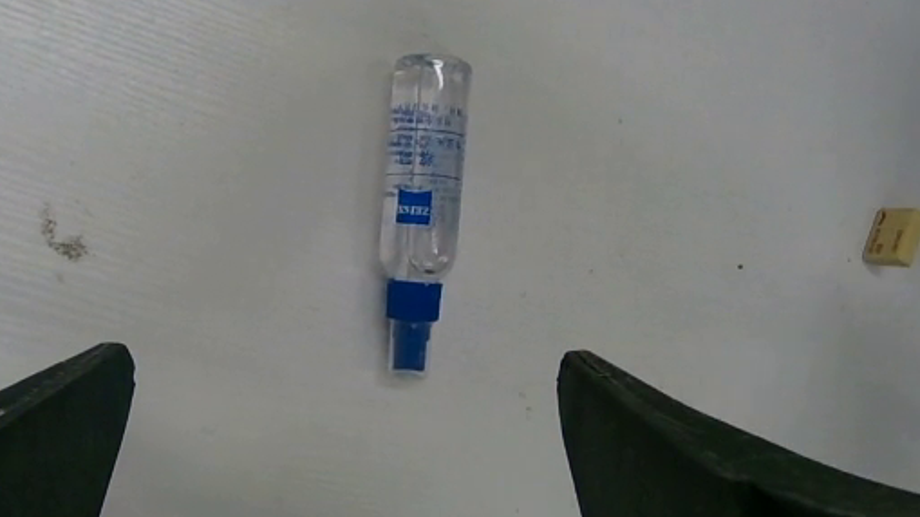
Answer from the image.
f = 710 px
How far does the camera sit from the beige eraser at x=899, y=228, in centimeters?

It's 39.8 cm away.

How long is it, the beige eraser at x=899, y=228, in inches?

I'd say 1.4 in.

